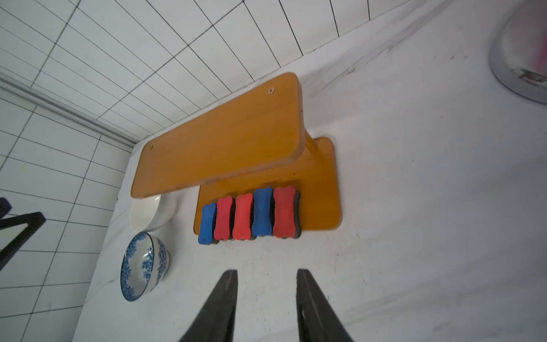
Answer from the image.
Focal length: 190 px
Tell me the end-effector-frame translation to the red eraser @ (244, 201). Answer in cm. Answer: left by 4.1cm, down by 10.0cm and forward by 20.7cm
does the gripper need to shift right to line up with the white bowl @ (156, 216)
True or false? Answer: false
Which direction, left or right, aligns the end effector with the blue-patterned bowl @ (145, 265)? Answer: left
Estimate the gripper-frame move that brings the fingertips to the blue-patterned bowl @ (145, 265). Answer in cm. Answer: left by 26.6cm, down by 26.8cm and forward by 22.2cm
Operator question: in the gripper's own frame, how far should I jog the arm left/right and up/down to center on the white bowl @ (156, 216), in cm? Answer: left by 23.6cm and down by 17.4cm
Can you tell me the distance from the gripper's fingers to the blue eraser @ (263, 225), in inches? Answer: 7.8in
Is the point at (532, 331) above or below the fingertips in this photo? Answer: below
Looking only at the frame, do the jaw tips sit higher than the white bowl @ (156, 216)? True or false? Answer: false
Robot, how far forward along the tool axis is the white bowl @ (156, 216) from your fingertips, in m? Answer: 0.260m
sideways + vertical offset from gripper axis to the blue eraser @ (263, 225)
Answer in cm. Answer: left by 0.7cm and down by 11.0cm
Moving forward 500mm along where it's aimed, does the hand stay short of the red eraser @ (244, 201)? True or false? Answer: false
